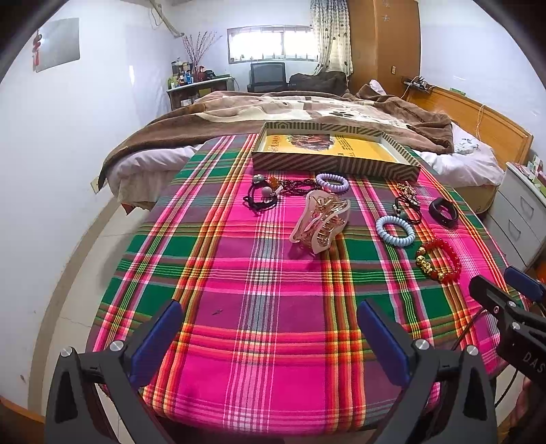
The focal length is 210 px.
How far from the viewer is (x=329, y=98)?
61.73 inches

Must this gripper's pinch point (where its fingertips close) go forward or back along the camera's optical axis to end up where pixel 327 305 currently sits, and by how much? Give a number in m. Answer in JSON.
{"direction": "forward", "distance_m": 0.044}

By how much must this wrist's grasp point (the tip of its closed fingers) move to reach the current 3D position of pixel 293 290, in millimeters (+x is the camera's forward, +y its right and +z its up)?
(57, 21, -12)

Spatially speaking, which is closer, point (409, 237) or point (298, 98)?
point (409, 237)

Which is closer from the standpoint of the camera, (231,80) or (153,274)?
(153,274)

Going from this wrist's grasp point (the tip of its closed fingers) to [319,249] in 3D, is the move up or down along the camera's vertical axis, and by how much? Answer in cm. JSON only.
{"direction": "up", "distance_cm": 2.4}

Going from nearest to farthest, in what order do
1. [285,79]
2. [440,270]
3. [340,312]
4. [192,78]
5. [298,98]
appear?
[340,312]
[440,270]
[298,98]
[192,78]
[285,79]

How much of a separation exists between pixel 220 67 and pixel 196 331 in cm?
293.9

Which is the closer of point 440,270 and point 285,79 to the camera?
point 440,270

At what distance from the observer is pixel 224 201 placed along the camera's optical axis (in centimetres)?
29.5

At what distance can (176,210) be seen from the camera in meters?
0.29

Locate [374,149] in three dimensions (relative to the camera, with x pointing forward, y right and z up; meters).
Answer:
(0.438, 0.255, 0.220)

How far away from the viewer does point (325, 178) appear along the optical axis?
330 mm

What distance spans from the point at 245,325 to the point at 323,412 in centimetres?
9.6

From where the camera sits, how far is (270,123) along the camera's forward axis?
0.50 m

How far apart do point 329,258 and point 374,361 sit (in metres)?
0.11

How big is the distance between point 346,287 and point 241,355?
4.44 inches

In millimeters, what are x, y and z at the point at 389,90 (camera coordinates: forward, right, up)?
(1458, 1190, 1497)

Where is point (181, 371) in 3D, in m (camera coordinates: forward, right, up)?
(0.133, -0.072, -0.106)

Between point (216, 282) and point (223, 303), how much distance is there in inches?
0.96

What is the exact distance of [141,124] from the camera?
56.88 inches

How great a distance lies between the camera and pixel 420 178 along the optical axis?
13.68 inches

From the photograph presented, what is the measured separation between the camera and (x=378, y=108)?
1.28 metres

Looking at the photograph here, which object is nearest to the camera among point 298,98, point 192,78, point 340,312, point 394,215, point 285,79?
point 340,312

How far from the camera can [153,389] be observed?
11.8 centimetres

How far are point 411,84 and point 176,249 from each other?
2.35 m

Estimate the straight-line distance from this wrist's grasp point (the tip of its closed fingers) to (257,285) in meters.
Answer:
0.06
